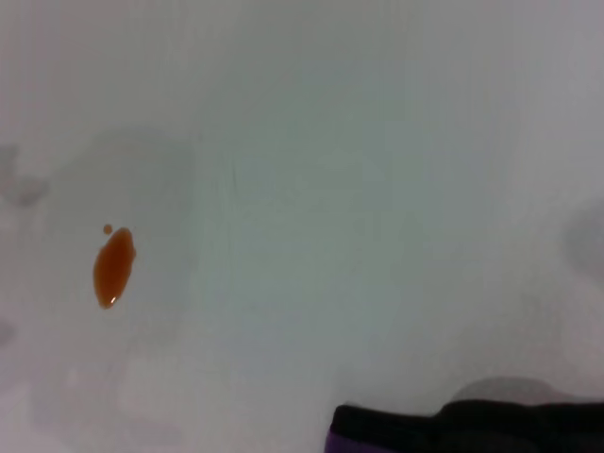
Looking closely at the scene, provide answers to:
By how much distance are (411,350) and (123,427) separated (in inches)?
5.05

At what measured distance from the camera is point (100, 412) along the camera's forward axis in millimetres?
252

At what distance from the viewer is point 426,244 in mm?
234

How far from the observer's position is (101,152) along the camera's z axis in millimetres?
282

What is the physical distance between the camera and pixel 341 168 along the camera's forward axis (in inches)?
9.80

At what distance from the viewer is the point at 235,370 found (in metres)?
0.242

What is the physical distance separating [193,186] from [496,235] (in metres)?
0.135

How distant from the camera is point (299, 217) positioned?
249 mm

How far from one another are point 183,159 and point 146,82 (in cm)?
4.8

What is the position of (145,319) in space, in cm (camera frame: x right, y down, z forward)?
(-7.3, 4.1, 25.7)

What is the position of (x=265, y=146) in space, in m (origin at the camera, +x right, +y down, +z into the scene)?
(-0.019, -0.037, 0.260)

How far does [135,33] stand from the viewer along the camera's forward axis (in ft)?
0.972

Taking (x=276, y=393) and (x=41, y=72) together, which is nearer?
(x=276, y=393)

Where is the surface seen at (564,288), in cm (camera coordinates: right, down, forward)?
(9.8, 2.3, 22.0)

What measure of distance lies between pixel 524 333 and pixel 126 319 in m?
0.168

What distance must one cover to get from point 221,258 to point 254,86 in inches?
3.24

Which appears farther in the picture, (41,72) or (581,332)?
(41,72)

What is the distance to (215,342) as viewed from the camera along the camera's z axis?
247mm

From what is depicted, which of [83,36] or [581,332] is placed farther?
[83,36]

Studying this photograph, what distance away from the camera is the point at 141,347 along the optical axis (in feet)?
0.834

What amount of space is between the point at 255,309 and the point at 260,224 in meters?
0.037
